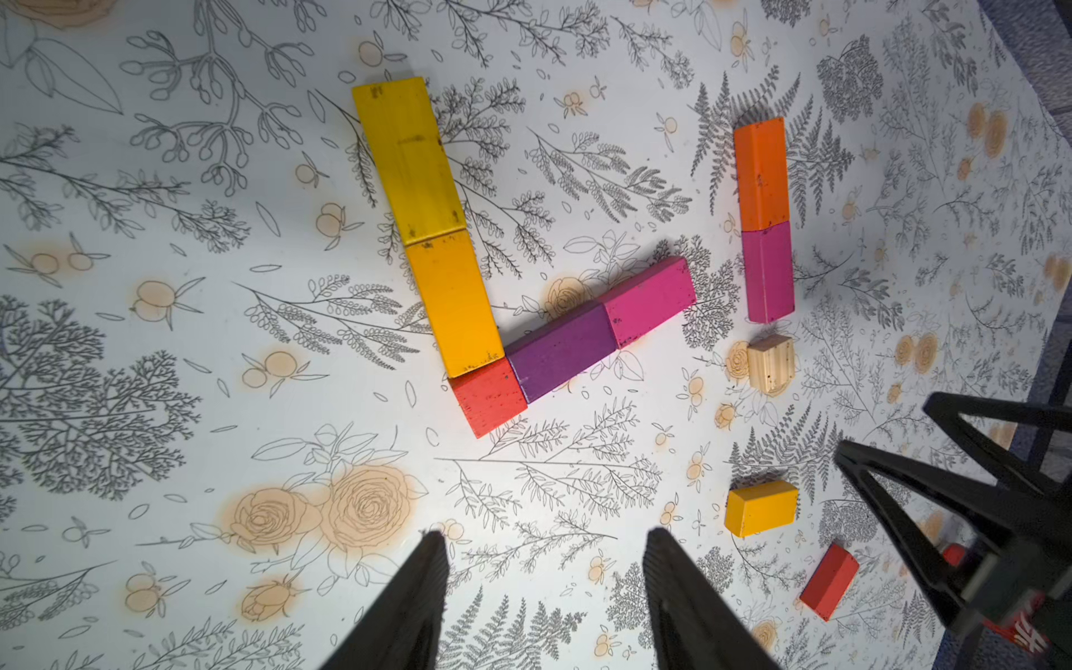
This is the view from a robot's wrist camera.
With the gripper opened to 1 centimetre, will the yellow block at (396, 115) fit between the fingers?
No
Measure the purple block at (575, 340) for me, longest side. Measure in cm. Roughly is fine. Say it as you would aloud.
Six centimetres
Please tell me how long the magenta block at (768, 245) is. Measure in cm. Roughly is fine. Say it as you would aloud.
Six centimetres
